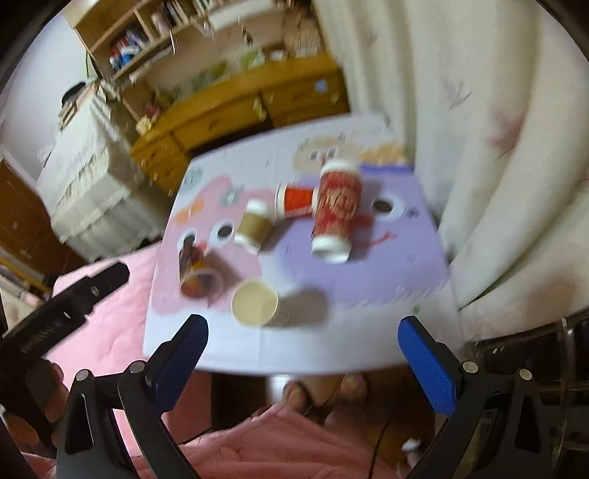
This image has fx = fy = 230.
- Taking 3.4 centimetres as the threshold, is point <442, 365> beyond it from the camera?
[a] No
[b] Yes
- b
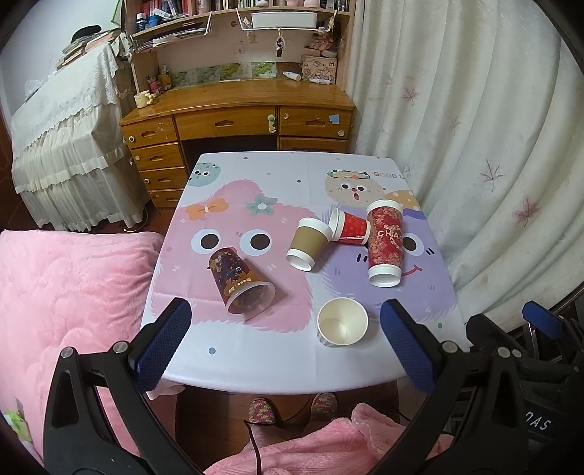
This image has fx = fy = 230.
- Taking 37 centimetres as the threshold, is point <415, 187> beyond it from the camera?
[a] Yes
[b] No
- a
